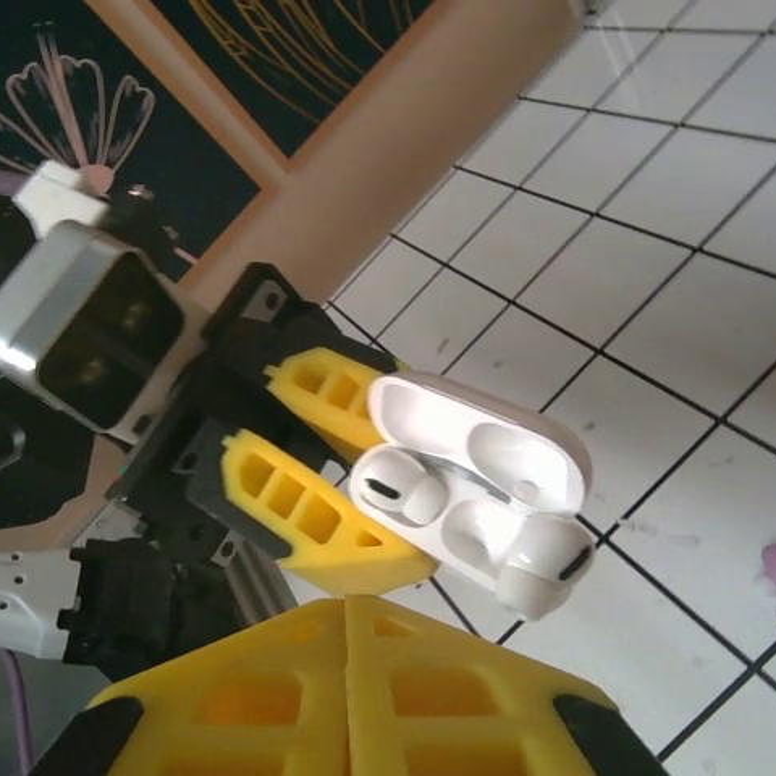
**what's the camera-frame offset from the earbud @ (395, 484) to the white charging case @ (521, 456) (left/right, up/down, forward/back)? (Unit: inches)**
1.0 inches to the right; 0.3 inches up; 0.6 inches back

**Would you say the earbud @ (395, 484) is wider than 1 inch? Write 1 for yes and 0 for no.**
0

